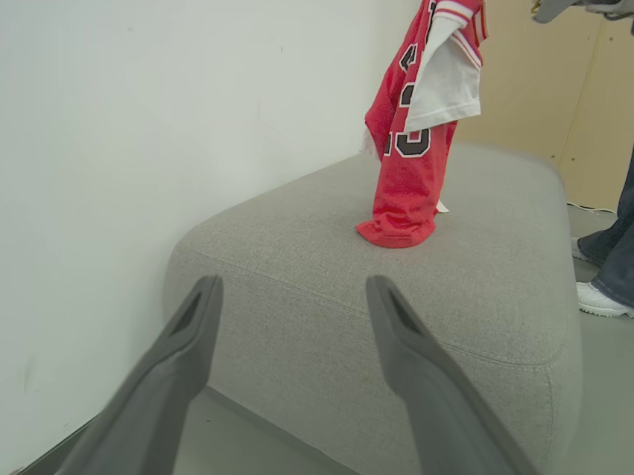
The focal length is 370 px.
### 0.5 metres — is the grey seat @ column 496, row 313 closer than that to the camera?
Yes.

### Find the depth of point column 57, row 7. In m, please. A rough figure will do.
Around 0.36 metres.

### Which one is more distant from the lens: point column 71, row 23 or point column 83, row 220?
Point column 83, row 220.

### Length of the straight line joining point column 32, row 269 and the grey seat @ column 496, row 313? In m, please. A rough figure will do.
Around 0.53 metres.

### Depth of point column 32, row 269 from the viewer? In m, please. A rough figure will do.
Around 0.42 metres.

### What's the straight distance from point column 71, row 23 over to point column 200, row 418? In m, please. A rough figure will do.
Around 0.60 metres.

